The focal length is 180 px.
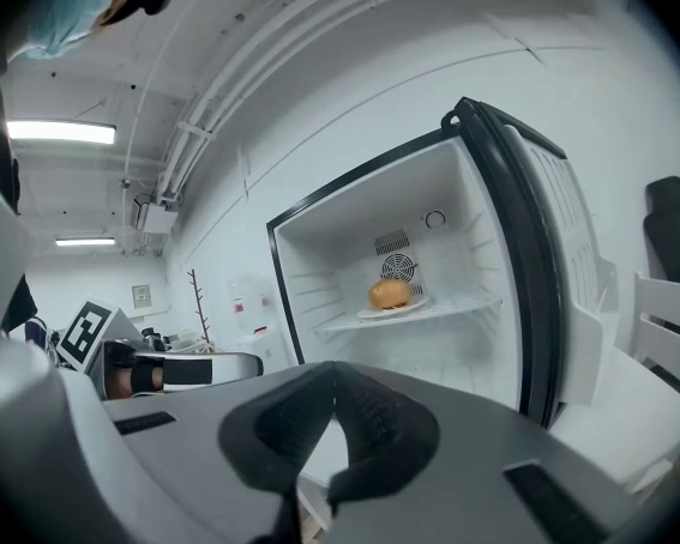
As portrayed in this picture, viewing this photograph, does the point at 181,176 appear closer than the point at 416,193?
No

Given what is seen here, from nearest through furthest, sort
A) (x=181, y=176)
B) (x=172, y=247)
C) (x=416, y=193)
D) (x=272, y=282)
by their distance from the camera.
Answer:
(x=416, y=193) → (x=272, y=282) → (x=181, y=176) → (x=172, y=247)

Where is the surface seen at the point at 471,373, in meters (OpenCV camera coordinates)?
(0.284, 0.217, 0.312)

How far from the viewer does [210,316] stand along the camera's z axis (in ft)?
6.725

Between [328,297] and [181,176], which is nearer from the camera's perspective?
[328,297]

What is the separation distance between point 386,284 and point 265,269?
1261mm

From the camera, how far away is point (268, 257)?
139.7 centimetres

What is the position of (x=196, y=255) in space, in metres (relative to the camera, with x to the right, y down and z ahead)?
(-2.073, -0.233, 2.205)

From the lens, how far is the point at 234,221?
1.634 m

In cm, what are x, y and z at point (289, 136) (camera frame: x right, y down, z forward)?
(-40.0, -109.2, 122.5)

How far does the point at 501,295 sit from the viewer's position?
0.212m

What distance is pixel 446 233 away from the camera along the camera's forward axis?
0.395 metres

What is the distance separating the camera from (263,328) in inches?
52.80

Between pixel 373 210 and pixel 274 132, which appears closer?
pixel 373 210

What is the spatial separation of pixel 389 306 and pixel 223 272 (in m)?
1.974

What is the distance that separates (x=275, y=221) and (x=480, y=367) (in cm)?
56.0

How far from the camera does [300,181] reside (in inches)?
47.31

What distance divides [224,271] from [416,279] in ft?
6.439

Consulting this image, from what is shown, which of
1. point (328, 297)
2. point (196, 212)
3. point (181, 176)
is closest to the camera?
point (328, 297)

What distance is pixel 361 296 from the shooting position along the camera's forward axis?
513mm

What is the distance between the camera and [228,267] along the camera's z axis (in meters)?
1.727

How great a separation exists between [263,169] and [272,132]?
35.7 centimetres

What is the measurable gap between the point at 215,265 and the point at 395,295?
220.1 centimetres
